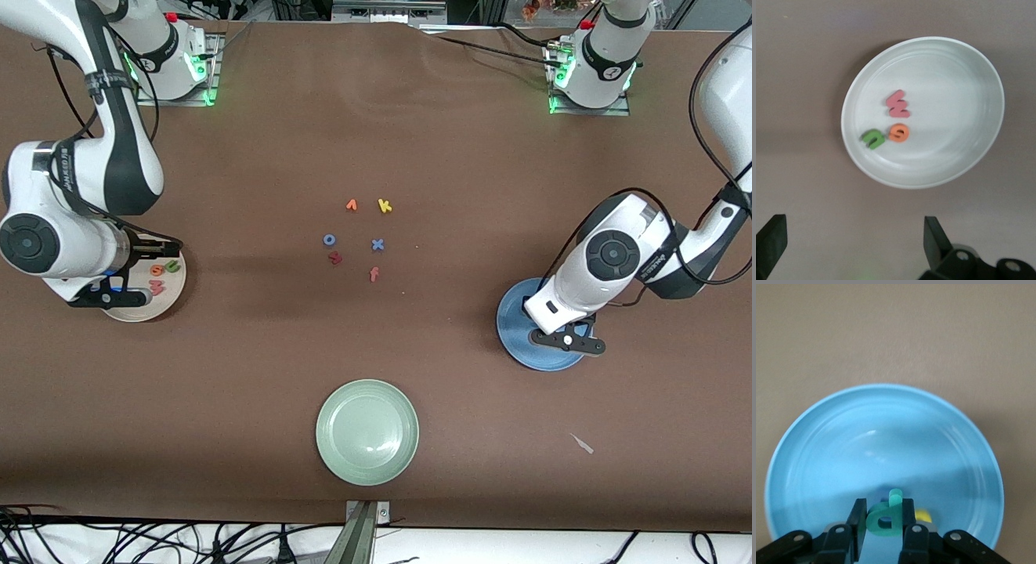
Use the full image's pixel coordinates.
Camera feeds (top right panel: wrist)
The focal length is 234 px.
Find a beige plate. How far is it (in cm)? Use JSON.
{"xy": [974, 154], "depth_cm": 31.9}
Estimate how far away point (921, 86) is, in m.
0.284
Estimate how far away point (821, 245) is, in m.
0.415
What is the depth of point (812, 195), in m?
0.359
